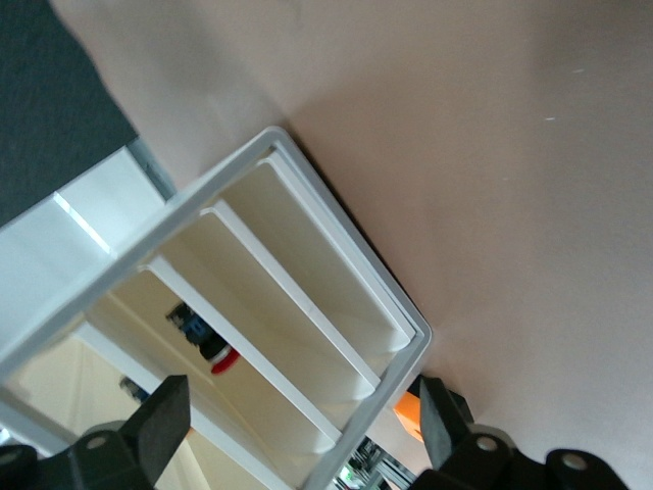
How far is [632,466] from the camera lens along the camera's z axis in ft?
1.148

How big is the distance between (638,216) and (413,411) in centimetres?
42.3

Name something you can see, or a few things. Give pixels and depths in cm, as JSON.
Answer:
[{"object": "drawer fronts", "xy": [307, 307], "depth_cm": 36.7}, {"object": "red cap", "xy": [225, 362], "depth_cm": 38.4}]

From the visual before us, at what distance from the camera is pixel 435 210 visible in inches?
11.67

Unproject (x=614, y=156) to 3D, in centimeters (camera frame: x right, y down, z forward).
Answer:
(13.2, -4.3, 18.1)

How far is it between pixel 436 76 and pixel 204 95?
28.8 centimetres

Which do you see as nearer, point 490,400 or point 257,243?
point 257,243

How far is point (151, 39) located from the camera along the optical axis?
16.21 inches

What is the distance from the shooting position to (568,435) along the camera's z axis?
39.1cm

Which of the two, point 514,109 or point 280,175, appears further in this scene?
point 280,175

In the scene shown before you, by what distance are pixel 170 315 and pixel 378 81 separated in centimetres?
27.2

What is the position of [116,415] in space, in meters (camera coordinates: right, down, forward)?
(-0.201, 0.158, 0.371)

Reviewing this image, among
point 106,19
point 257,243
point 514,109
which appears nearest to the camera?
point 514,109

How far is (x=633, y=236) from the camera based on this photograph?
20.1cm

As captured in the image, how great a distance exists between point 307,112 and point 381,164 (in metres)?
0.075

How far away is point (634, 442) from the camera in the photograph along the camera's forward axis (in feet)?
1.061

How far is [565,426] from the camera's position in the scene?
383 mm

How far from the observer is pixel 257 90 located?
1.134ft
